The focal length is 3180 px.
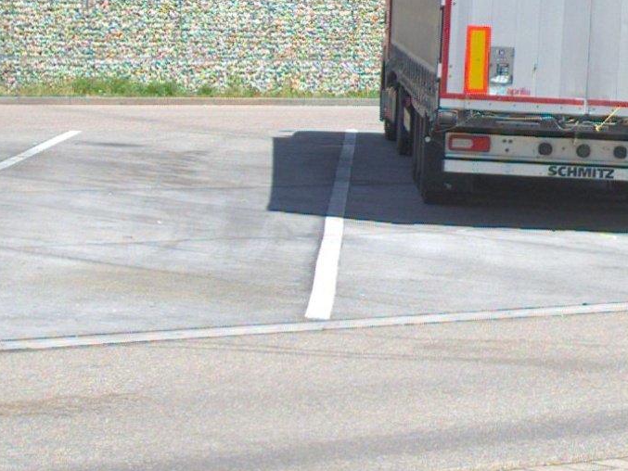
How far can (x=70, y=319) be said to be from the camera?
1847 cm

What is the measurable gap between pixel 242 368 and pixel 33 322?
279 centimetres

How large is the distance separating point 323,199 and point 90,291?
30.6ft

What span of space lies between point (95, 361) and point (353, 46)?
39.3m

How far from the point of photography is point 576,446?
1255 centimetres

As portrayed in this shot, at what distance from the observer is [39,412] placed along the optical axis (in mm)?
13769

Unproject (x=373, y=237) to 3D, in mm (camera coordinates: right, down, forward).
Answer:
(473, 22, 25211)

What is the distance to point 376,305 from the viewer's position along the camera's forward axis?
20083mm

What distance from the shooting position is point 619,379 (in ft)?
50.7

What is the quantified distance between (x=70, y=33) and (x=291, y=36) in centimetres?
483

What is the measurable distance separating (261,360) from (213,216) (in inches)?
400

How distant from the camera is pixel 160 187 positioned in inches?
1171

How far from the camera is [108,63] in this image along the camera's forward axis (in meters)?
51.4

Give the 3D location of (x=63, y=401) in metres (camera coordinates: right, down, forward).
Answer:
(-1.11, 0.73, 14.15)

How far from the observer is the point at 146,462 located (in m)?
11.9

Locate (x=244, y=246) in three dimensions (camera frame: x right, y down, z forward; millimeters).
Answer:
(-522, 76, 23967)

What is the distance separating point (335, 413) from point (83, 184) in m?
16.0

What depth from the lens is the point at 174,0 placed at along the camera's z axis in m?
52.6
